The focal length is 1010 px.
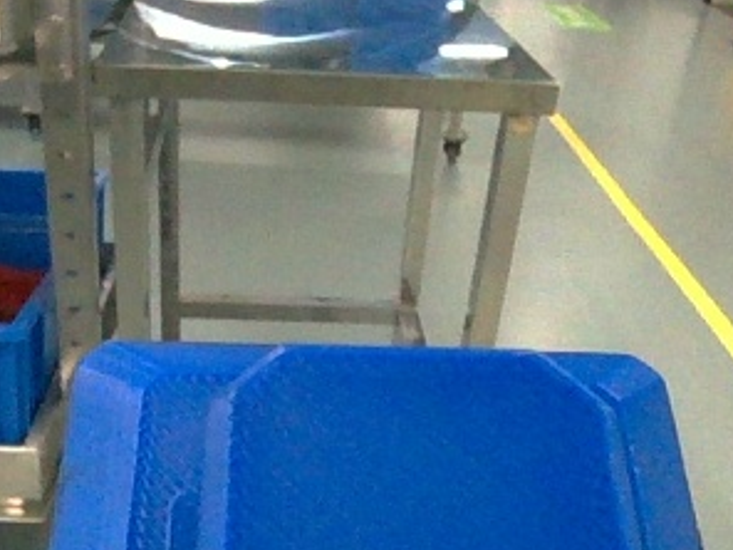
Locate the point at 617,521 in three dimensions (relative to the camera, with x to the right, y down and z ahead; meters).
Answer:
(0.016, 0.016, 0.066)

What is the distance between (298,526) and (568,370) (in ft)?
0.079

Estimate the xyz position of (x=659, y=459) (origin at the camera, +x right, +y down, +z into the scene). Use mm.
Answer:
(21, 13, 73)

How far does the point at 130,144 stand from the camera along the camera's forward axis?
3.972 ft

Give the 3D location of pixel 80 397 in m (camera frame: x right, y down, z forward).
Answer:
(-0.021, 0.009, 0.071)

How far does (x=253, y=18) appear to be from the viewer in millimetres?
1468

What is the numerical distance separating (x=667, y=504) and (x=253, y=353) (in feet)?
0.102

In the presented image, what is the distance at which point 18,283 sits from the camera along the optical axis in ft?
4.847

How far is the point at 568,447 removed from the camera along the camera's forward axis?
70 mm

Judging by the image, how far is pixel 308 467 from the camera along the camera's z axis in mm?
65

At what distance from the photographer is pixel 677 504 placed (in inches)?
2.88

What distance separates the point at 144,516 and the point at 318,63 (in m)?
1.202

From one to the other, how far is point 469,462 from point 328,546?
0.47 inches

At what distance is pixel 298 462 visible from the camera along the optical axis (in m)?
0.065

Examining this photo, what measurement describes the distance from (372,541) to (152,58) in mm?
1201

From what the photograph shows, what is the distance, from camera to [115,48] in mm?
1242

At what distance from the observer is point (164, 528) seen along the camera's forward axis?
0.064 metres
